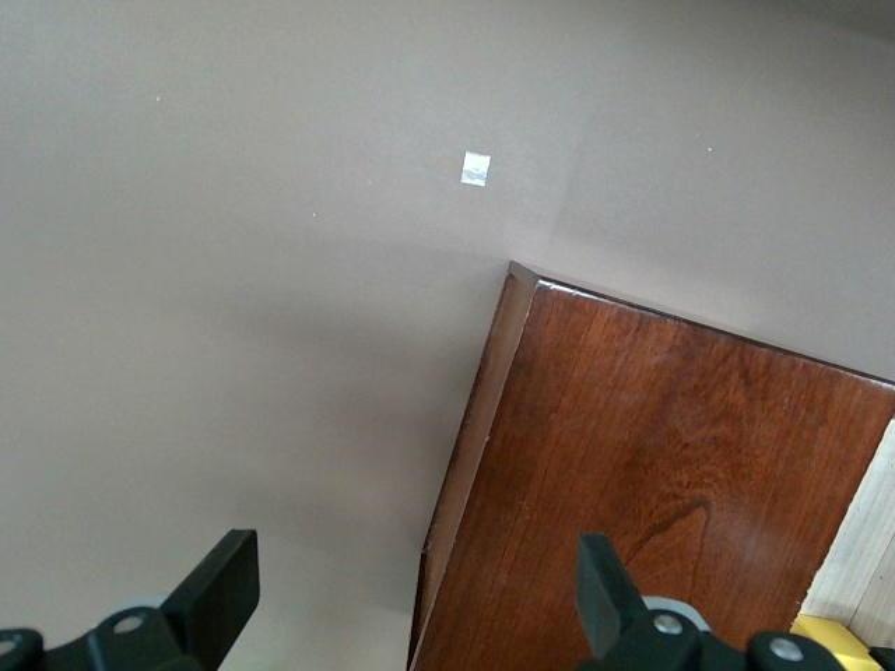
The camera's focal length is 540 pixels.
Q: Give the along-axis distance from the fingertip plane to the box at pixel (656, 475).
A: 7.9 inches.
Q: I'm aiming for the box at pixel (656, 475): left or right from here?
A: Right.
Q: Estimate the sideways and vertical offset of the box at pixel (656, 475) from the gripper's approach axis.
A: 5.9 inches to the right; 1.9 inches down.
